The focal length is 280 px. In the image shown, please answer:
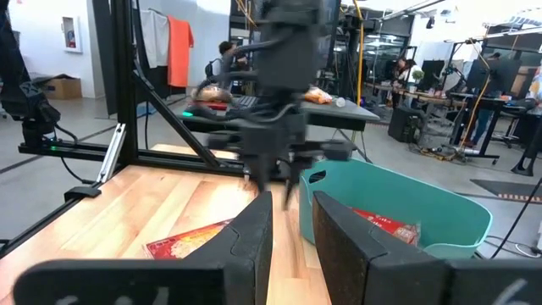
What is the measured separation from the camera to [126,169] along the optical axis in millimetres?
680

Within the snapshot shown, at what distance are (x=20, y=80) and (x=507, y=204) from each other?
356.7 cm

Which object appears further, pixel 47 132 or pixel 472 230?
pixel 47 132

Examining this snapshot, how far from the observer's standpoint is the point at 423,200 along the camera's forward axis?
46.8 centimetres

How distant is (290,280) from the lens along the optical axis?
1.308 ft

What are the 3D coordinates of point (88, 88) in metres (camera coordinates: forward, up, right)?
(4.463, 1.085, -2.975)

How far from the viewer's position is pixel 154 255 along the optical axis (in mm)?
408

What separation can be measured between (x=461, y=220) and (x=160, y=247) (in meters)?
0.473

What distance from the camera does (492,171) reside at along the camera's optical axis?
3549mm

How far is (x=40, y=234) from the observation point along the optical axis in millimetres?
424

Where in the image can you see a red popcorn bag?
[385, 224]

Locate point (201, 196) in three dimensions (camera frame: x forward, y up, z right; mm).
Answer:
(599, -92, -147)

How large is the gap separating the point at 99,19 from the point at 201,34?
5.474 feet

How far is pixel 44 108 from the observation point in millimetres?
671

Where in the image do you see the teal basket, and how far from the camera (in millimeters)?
(448, 215), 440 millimeters

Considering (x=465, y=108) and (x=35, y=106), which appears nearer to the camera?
(x=35, y=106)

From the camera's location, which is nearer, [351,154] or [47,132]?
[351,154]

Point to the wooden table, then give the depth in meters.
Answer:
(169, 211), 0.530 meters

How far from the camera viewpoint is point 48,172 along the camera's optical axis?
234.1cm

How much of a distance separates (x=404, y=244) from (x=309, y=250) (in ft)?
1.404
